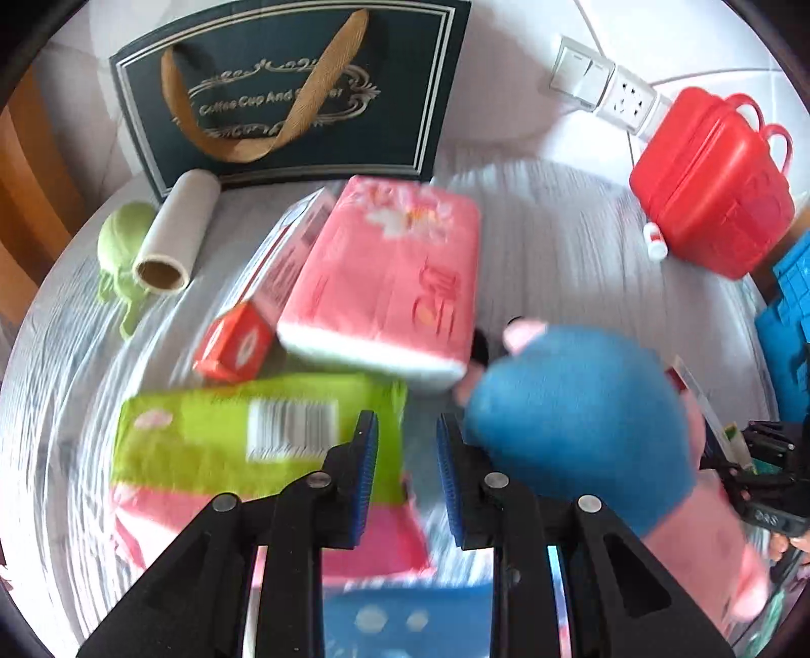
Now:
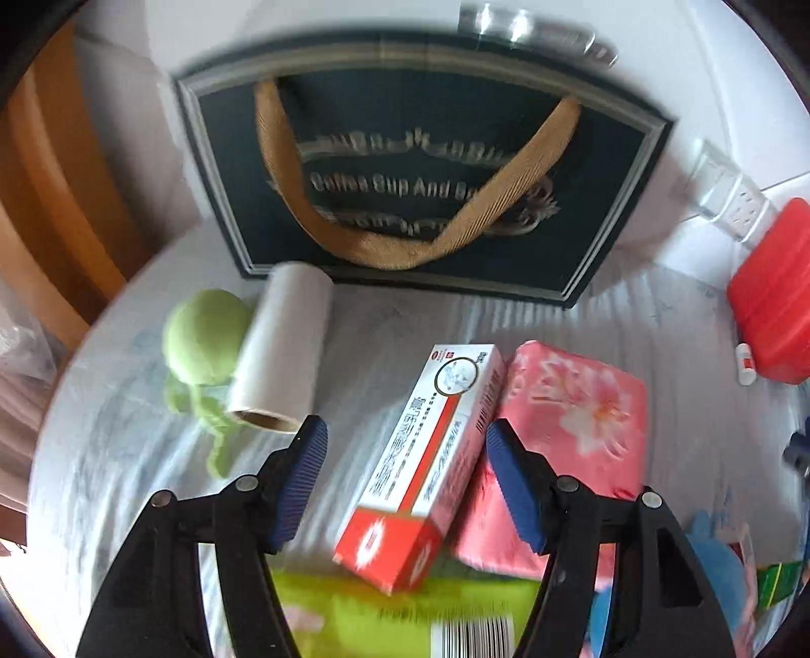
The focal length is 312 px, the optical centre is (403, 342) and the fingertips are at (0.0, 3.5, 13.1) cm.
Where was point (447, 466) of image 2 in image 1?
[271, 263]
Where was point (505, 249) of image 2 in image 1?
[345, 132]
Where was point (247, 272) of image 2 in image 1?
[162, 197]
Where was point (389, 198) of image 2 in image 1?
[250, 109]
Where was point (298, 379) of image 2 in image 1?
[183, 236]
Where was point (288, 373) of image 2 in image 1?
[176, 231]
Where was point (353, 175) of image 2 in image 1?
[227, 102]
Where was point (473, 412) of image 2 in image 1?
[299, 229]
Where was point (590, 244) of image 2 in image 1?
[421, 118]
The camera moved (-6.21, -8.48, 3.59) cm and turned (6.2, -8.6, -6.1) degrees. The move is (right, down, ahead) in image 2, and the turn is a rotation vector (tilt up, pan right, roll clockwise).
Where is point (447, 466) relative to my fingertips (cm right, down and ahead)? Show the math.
Match in image 1: (271, 263)
Lens distortion: too large to triangulate
Depth by eye ≈ 12.8 cm
Right of the camera ≈ 1.9 cm
Down from the camera ≈ 5.4 cm
Offset = (right, down, depth) - fingertips = (1.9, 5.4, 12.8) - (0.0, 3.5, 13.1) = (1.9, 1.9, -0.3) cm
Between the fingers? no
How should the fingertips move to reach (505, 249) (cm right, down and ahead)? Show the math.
Match in image 1: (345, 132)
Lens distortion: too large to triangulate
Depth by eye ≈ 18.9 cm
Right of the camera ≈ 6.6 cm
Down from the camera ≈ -6.0 cm
Offset = (right, down, depth) - fingertips = (6.6, -6.0, 18.9) - (0.0, 3.5, 13.1) = (6.6, -9.5, 5.8) cm
Between the fingers? no
